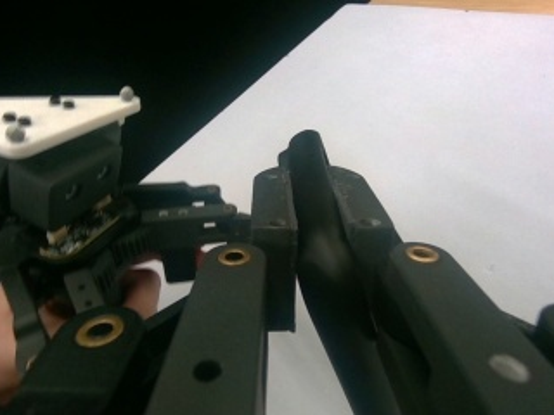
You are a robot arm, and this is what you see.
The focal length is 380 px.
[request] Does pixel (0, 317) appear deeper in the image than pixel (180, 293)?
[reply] No.
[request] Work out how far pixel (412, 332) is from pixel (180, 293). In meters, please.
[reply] 0.308 m.
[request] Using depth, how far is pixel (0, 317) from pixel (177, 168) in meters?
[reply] 0.343 m.
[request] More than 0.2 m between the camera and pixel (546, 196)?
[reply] Yes.
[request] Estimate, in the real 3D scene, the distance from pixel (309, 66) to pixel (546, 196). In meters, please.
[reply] 0.336 m.
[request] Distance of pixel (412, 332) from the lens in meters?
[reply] 0.066 m.
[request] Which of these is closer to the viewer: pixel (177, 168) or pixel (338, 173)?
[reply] Pixel (338, 173).
